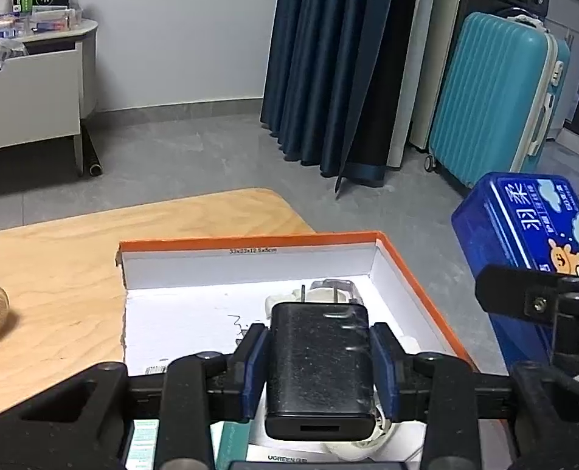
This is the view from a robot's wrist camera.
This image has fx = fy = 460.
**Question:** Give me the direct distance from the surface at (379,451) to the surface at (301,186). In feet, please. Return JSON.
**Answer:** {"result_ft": 3.8}

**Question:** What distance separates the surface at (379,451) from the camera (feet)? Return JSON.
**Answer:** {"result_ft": 0.8}

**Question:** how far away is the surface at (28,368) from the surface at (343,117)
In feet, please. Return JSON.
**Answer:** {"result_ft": 3.9}

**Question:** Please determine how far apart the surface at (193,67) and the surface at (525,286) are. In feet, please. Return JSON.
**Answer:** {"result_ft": 5.5}

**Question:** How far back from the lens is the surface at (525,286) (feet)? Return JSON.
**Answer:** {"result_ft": 0.4}

